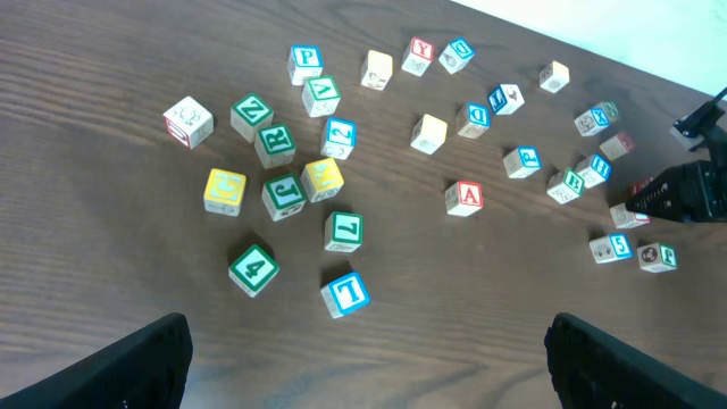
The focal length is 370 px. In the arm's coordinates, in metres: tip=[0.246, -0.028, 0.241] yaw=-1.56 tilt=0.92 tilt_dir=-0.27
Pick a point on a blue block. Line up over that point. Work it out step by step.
Blue block: at (343, 294)
Spot straight below the gripper: (262, 357)
Error right in the image: about 0.061 m
Error up in the image: about 0.051 m
Image right, in the arm's axes = (cos(yaw), sin(yaw)) = (cos(-1.56), sin(-1.56)) = (0.011, -1.000)
Image up, in the arm's axes = (-sin(yaw), cos(yaw)) = (1.000, 0.011)
Move = error right * image right + error up * image up = 0.061 * (0.011, -1.000) + 0.051 * (1.000, 0.011) = (0.052, -0.060) m
Goal = tip + move = (0.246, -0.028) + (0.052, -0.060) = (0.298, -0.088) m
Length of the move = sqrt(0.052^2 + (-0.060)^2) = 0.079 m
Already lined up (within 0.02 m)? 0.079 >= 0.02, so no
